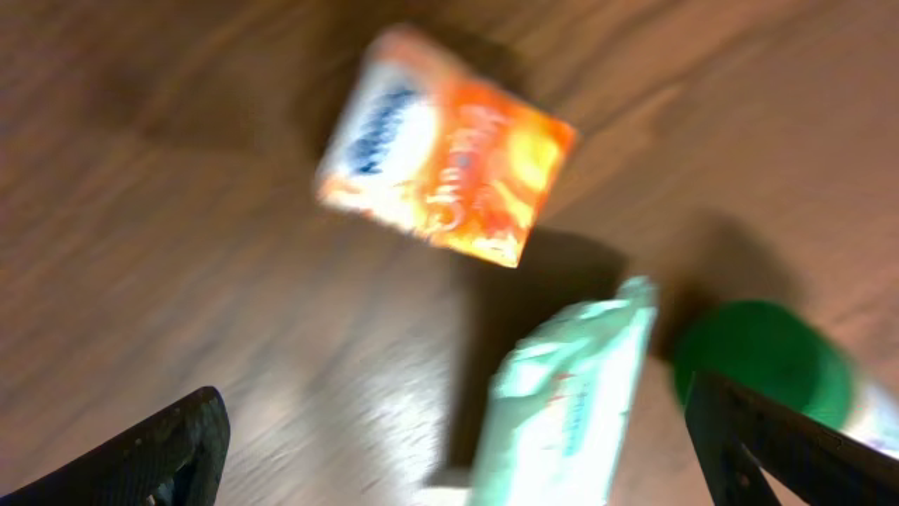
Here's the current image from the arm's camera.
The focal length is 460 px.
are my fingertips right of the pale green pouch? True or false? Answer: false
is the orange packet farther than 6 inches from the gripper fingertips, measured straight-line? True or false? Answer: false
Direction check: does moving the orange packet to the green round lid mean going left or right in the image? Answer: right
Where is the green round lid vertically in the frame compared to the orange packet, up or down? Answer: down
Which vertical direction in the image is the pale green pouch from the orange packet? Answer up or down. Answer: down
